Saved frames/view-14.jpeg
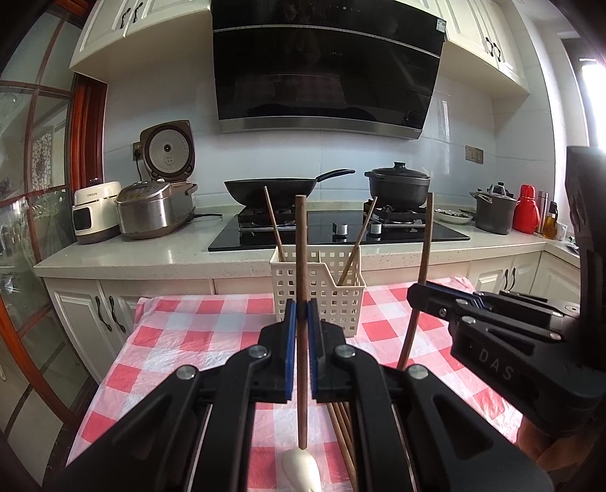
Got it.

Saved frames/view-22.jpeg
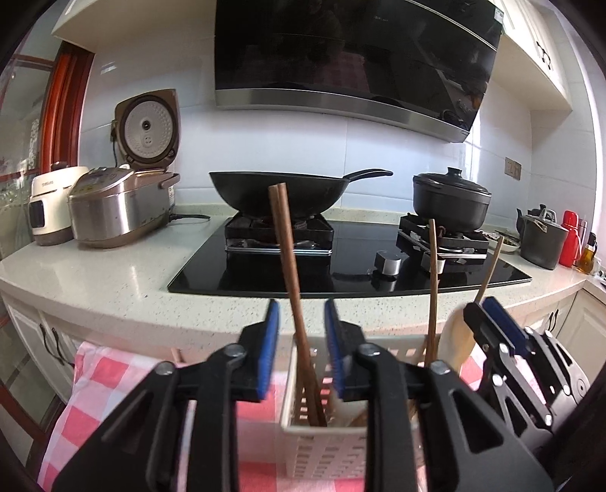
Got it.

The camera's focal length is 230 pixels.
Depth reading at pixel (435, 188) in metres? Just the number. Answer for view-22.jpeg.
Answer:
0.48
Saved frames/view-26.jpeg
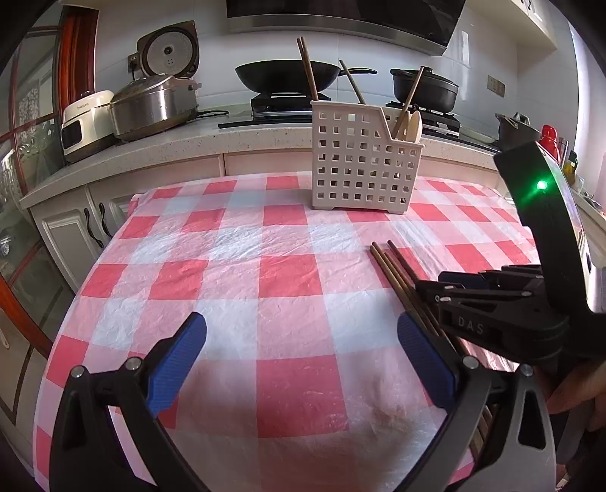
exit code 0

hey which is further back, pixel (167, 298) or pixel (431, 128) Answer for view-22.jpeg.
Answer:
pixel (431, 128)
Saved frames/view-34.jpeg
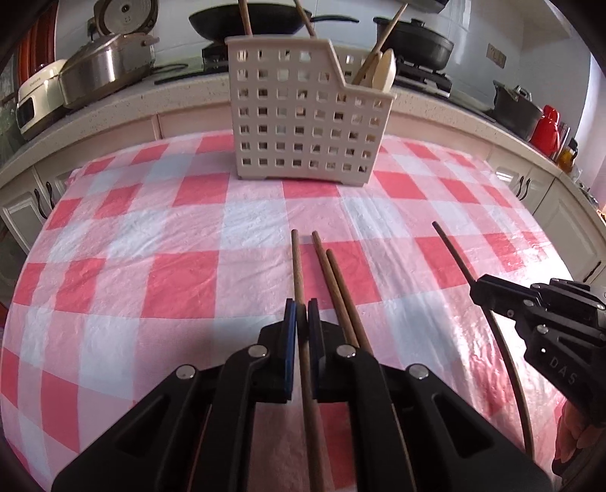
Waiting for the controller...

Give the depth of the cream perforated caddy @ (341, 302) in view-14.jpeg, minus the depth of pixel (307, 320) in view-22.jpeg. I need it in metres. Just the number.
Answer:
0.09
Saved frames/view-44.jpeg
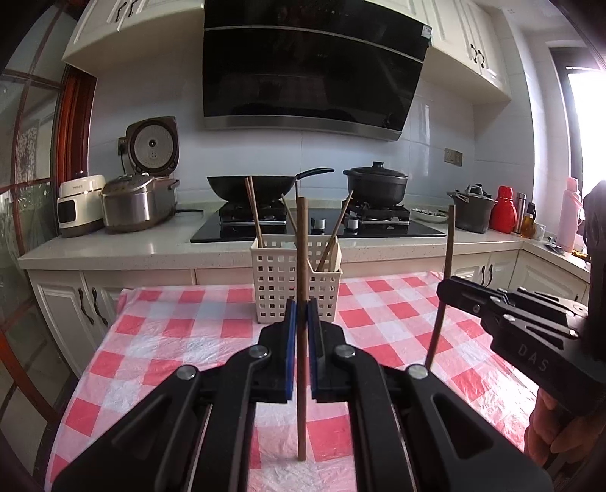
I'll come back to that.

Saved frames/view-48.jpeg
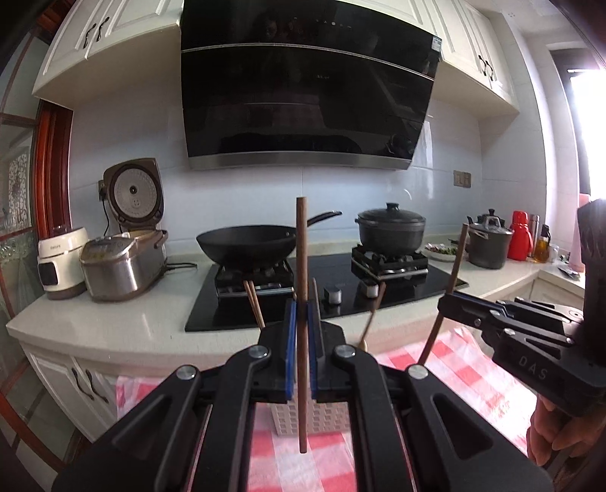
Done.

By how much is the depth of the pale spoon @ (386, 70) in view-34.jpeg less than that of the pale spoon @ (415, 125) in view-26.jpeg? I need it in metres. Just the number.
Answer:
0.10
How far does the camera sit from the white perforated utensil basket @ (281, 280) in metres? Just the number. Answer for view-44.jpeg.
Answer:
0.38
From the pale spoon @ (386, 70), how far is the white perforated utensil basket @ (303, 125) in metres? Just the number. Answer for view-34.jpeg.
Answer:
0.10
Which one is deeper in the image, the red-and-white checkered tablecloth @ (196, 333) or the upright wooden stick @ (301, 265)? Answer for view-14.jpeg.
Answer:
red-and-white checkered tablecloth
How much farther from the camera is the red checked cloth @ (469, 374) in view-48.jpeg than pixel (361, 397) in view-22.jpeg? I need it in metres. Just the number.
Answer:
0.30
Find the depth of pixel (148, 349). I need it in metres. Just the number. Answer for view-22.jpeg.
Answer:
0.27
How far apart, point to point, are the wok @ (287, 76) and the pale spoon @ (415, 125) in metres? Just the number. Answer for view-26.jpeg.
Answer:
0.39
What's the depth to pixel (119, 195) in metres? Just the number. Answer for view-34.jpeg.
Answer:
0.21
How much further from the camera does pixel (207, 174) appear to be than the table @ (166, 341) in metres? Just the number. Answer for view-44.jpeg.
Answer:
0.64
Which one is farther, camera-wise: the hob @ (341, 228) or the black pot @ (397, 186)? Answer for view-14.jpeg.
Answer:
black pot
